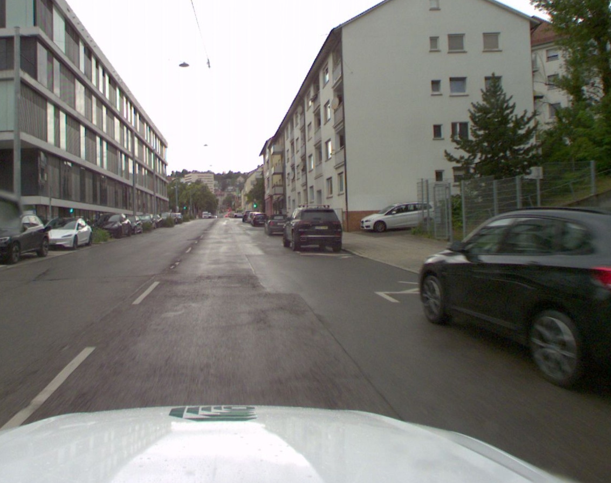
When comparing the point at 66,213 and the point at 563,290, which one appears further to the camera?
the point at 66,213

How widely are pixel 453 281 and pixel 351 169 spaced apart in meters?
26.7

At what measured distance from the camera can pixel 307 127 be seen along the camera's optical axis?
48473 mm

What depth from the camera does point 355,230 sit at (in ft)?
110

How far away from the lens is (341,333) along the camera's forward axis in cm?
757

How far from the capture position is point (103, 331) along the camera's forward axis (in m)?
7.09

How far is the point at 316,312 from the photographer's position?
895cm

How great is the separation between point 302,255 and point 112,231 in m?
16.4

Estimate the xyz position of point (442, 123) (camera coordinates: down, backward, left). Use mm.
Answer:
(-7302, -34254, -8060)

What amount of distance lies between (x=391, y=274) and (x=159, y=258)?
28.0ft

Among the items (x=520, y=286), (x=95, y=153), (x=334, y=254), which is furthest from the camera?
(x=95, y=153)

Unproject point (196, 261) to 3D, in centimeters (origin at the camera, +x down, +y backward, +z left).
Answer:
(68, -1767, 384)

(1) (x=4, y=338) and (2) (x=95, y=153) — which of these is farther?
(2) (x=95, y=153)

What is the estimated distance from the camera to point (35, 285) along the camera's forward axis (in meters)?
12.0

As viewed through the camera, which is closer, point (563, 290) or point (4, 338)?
point (563, 290)

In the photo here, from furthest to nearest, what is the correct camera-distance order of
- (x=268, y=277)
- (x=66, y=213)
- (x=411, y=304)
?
(x=66, y=213), (x=268, y=277), (x=411, y=304)

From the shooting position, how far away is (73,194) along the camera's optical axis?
3808 cm

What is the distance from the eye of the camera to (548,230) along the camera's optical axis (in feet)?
18.7

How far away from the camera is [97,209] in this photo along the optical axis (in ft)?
146

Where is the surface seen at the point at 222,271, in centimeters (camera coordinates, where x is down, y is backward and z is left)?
(82, -1462, 243)

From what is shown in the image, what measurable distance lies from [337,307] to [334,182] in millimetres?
28468

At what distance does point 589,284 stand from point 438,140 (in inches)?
1202

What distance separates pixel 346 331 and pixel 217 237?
87.6ft
